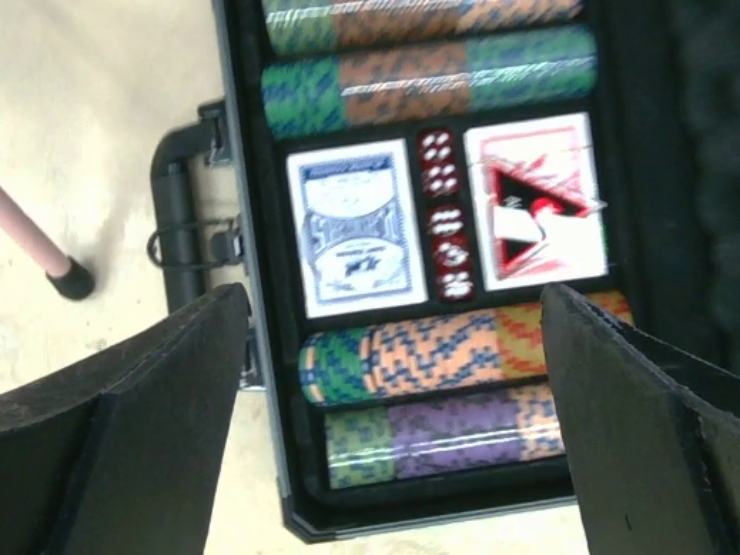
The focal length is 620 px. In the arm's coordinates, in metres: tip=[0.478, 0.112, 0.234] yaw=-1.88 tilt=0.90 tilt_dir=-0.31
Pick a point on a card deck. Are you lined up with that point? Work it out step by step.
Card deck: at (350, 183)
Spot straight below the gripper: (392, 300)
Gap right in the picture ≈ -0.024 m
Gap up in the picture ≈ 0.064 m
Picture right, in the arm's axes = (cos(yaw), sin(yaw)) = (cos(-1.88), sin(-1.88)) = (-0.304, -0.953)
Picture up, in the arm's axes = (-sin(yaw), cos(yaw)) = (0.953, -0.304)
Move = gap right * picture right + gap up * picture up = -0.024 * (-0.304, -0.953) + 0.064 * (0.953, -0.304) = (0.068, 0.003) m
Target = tip + move = (0.478, 0.112) + (0.068, 0.003) = (0.546, 0.115) m
Length of the move = sqrt(0.068^2 + 0.003^2) = 0.068 m
Lined up (within 0.02 m)? 0.068 >= 0.02, so no
